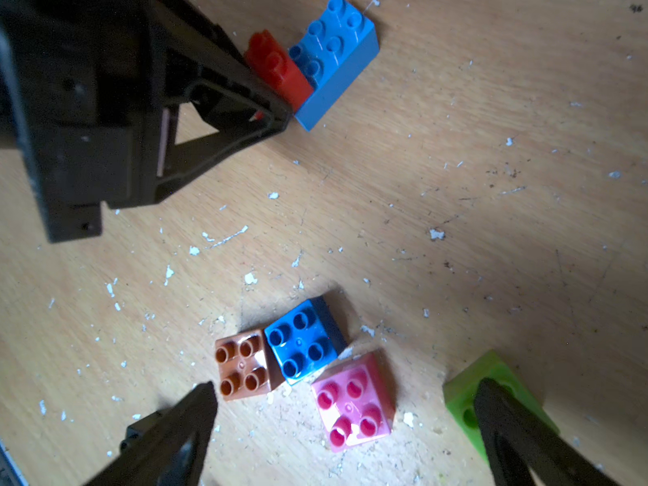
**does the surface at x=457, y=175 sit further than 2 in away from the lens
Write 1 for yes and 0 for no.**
1

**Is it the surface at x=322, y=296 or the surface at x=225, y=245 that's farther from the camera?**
surface at x=225, y=245

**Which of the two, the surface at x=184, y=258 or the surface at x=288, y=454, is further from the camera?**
surface at x=184, y=258

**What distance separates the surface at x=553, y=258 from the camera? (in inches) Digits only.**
4.9

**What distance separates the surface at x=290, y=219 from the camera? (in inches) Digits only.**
6.8

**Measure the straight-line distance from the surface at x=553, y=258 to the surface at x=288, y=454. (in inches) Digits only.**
6.8

